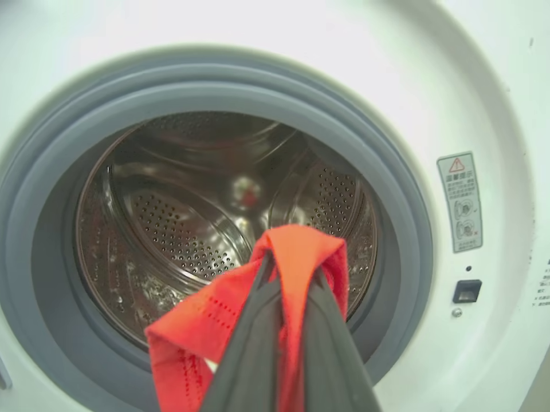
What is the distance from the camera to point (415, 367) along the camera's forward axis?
0.256m

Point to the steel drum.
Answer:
(180,228)

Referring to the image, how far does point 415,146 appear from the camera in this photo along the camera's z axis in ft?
0.619

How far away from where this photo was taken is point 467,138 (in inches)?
7.33

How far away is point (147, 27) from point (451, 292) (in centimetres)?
29.4

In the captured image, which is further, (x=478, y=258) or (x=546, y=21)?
(x=478, y=258)

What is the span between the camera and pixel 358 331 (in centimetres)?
26.5

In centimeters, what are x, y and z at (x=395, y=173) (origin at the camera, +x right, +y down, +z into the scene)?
(8.5, -2.3, 19.3)

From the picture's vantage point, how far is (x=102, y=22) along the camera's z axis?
16.0 cm

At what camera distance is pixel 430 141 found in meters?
0.187

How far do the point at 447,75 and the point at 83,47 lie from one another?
21.6cm

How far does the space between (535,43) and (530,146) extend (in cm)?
6.2

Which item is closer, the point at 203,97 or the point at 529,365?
the point at 203,97

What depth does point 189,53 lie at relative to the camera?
0.545ft

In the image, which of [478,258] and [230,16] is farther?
[478,258]

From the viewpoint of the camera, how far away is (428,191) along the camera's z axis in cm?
20.1

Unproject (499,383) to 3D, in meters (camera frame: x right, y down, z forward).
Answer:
(0.220, 0.174, 0.244)
